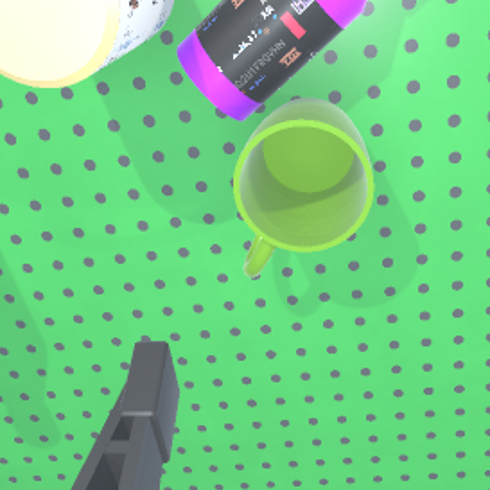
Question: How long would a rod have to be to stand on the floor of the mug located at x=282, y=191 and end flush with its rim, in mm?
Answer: about 65 mm

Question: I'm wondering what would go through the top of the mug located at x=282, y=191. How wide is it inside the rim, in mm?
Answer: about 68 mm

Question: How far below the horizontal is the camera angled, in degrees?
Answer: about 62 degrees

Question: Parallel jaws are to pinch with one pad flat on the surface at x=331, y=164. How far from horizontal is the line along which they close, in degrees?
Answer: about 90 degrees

